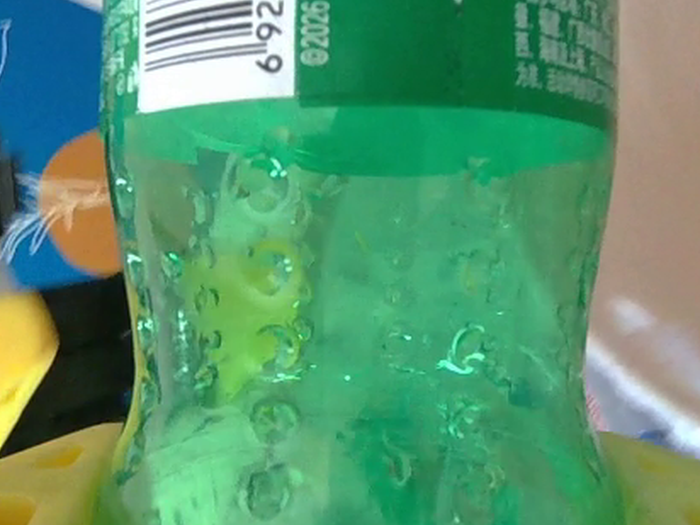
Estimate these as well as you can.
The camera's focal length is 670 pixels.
Give the depth of point (x=211, y=435) relative to the camera. Give it in centimeters. 7.0
How far is point (x=22, y=106) to point (x=668, y=89)? Give it in centimeters. 58.5
Estimate the distance between the camera and point (x=483, y=291). Give it in centimeters. 7.2
If you measured straight from point (x=141, y=129) to point (x=632, y=488) with a ruler, what would you get? Give it in centimeters. 6.8
Report the depth value at point (x=141, y=129). Give it in centimeters. 7.4
what is distance of point (x=668, y=89) to the camera
Give it in centimeters. 50.8
